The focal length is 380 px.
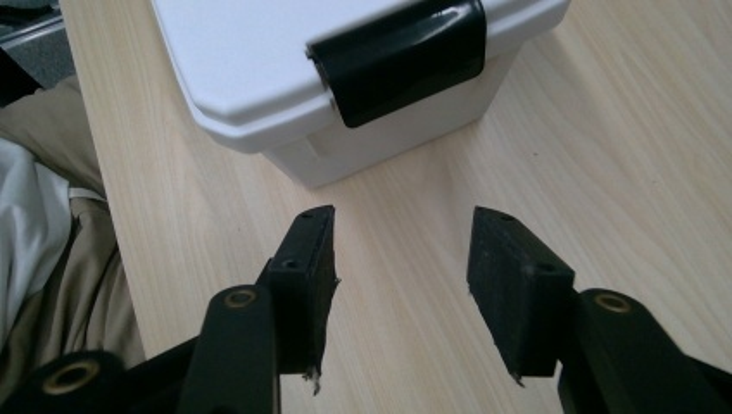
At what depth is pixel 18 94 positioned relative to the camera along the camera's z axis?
0.53 metres

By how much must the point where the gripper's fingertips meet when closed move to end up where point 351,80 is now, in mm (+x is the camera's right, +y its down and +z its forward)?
(-14, -59, 35)

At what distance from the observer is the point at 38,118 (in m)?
0.41

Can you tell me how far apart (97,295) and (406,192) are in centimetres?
32.9

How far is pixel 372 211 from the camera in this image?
281 mm

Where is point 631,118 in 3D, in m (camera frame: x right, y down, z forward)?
(0.200, -0.068, 0.280)

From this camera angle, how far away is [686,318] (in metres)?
0.25

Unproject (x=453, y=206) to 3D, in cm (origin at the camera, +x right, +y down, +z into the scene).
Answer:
(6.5, -0.2, 27.7)

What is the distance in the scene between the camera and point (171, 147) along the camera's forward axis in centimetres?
30.5

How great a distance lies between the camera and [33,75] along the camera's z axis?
113.9cm

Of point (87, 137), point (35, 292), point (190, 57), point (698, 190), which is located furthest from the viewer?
point (87, 137)

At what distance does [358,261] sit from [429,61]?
0.16m

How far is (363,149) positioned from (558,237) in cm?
15.3

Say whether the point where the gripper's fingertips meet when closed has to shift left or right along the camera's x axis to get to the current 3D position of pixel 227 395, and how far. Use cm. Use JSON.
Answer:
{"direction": "left", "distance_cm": 2.7}

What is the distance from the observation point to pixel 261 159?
29.6cm

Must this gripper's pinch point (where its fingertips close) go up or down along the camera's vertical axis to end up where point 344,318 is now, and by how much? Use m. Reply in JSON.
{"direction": "down", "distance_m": 0.070}

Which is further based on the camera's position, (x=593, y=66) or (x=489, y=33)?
(x=593, y=66)

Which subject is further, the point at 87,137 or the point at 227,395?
the point at 87,137

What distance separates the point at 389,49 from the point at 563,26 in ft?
0.75

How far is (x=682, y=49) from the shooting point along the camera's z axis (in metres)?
0.29

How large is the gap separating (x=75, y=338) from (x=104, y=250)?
86 millimetres

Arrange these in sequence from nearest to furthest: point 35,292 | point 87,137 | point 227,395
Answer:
point 227,395, point 35,292, point 87,137

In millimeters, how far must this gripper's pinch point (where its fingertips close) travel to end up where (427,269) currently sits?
164

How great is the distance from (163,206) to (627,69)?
37.8cm

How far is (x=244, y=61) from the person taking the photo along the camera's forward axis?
0.15 metres

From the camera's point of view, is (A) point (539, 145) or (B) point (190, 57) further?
(A) point (539, 145)

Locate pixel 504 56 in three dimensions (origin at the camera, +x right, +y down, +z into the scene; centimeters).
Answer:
(7.4, -8.0, 19.6)
